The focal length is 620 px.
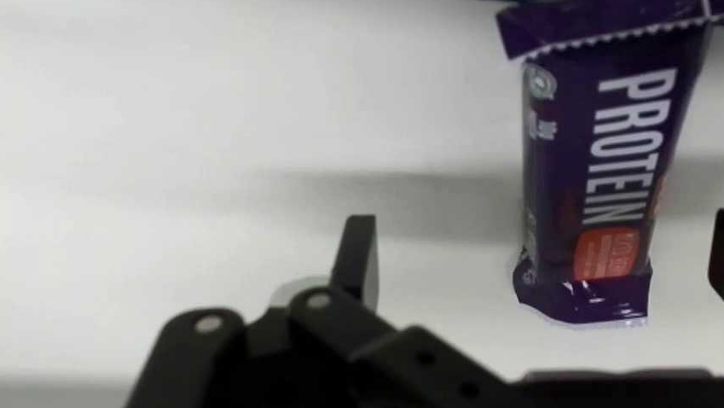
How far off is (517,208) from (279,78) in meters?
0.086

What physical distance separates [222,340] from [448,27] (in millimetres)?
84

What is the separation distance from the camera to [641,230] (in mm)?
176

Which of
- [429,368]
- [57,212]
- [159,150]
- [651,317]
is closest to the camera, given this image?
[429,368]

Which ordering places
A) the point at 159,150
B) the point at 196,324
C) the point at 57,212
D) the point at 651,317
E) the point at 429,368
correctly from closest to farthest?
the point at 429,368 → the point at 196,324 → the point at 159,150 → the point at 57,212 → the point at 651,317

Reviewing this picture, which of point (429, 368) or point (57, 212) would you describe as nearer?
point (429, 368)

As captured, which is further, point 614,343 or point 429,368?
point 614,343

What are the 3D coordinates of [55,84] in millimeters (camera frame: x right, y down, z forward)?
(-75, -30, 161)

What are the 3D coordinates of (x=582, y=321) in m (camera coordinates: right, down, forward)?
(0.076, 0.041, 0.212)

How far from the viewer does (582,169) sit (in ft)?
0.507

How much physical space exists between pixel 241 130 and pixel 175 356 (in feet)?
0.269

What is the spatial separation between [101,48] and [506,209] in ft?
0.399

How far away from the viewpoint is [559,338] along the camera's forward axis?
263 millimetres

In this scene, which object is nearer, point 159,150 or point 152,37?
point 152,37

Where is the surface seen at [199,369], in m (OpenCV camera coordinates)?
(-0.024, 0.025, 0.099)

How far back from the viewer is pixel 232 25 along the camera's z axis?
143 mm

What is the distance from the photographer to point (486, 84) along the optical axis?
15.4cm

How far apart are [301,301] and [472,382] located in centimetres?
3.9

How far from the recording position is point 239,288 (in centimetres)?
24.1

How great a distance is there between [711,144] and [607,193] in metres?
0.037

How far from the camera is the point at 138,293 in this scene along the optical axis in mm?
247

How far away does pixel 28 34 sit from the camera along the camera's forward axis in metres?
0.149

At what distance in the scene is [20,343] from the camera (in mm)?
290
